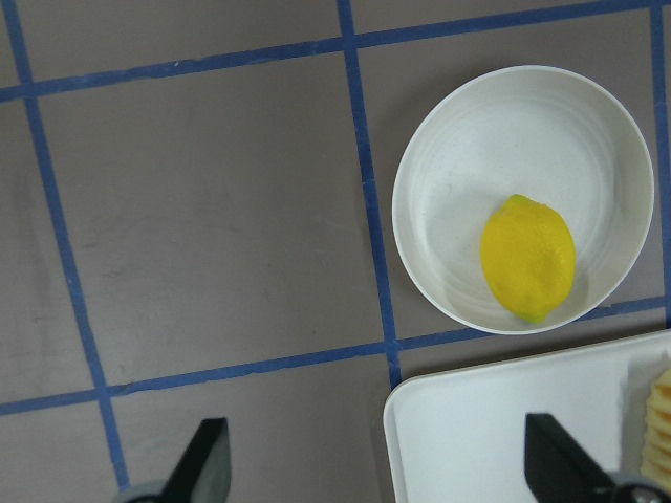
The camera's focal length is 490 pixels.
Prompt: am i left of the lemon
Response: yep

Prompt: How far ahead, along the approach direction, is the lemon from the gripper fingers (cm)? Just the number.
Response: 18.0

